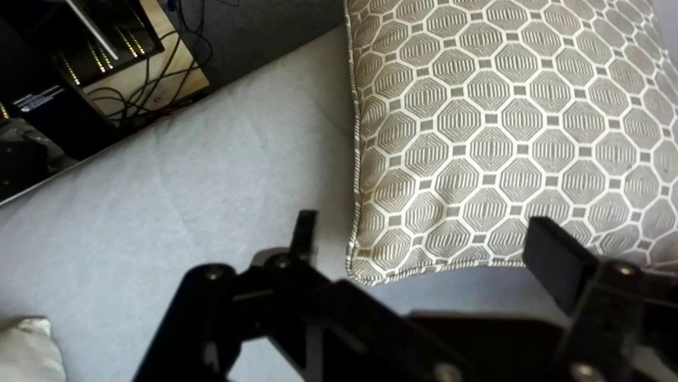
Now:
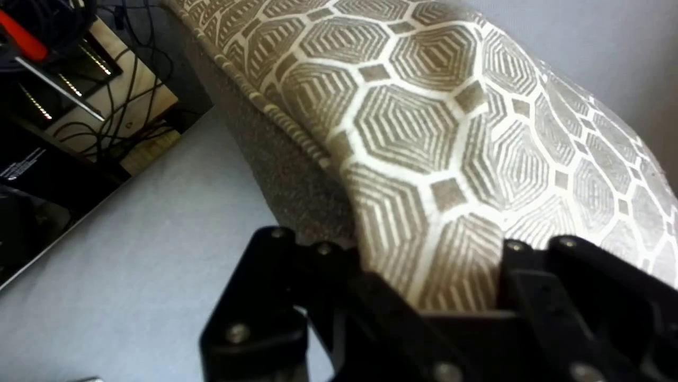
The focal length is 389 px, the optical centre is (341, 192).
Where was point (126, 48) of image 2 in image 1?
[173, 30]
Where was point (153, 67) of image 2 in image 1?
[194, 51]
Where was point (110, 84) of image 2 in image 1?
[150, 59]
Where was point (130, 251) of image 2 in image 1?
[114, 198]
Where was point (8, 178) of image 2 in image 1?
[21, 109]
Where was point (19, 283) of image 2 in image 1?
[1, 208]
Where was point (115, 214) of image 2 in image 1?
[110, 160]
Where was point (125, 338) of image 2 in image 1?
[85, 283]
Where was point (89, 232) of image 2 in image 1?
[80, 172]
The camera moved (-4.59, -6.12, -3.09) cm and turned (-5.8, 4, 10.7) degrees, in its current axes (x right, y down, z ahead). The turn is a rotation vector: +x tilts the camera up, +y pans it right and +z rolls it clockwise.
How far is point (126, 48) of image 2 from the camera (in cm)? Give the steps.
Match in image 1: (173, 30)
Lens distortion: small
Without the rotation = (173, 30) rotated by (5.8, -4, -10.7) degrees = (97, 15)
Disparity in y = 15 − 48 = -33 px
Pixels from centre = 15 − 192 = -177 px
Depth = (focal length × move down − pixels from centre × move ahead) / disparity = (389 × (-6.12) − (-177) × (-3.09)) / (-33) = (-2380.68 − 546.93) / (-33) = -2927.61 / (-33) = 88.7 cm
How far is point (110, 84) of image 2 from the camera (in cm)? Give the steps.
Match in image 1: (150, 59)
Lens distortion: small
Without the rotation = (150, 59) rotated by (5.8, -4, -10.7) degrees = (80, 51)
Disparity in y = 51 − 84 = -33 px
Pixels from centre = 51 − 192 = -141 px
Depth = (focal length × move down − pixels from centre × move ahead) / disparity = (389 × (-6.12) − (-141) × (-3.09)) / (-33) = (-2380.68 − 435.69) / (-33) = -2816.37 / (-33) = 85.3 cm
